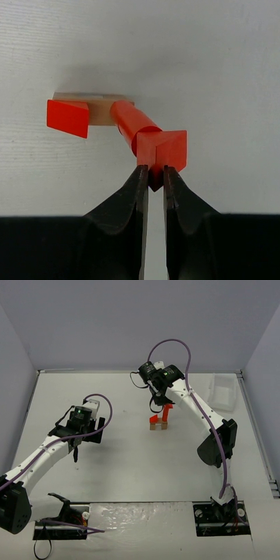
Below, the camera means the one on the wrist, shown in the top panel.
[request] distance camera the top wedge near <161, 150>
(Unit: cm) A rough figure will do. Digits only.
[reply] 16
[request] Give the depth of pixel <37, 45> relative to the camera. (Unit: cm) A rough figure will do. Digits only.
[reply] 28
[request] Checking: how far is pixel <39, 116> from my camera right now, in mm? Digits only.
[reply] 308
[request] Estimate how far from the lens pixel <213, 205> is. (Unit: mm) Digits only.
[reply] 412
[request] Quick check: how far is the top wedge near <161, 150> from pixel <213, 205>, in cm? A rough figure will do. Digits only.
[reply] 29
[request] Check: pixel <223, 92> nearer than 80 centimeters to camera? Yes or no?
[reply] Yes.
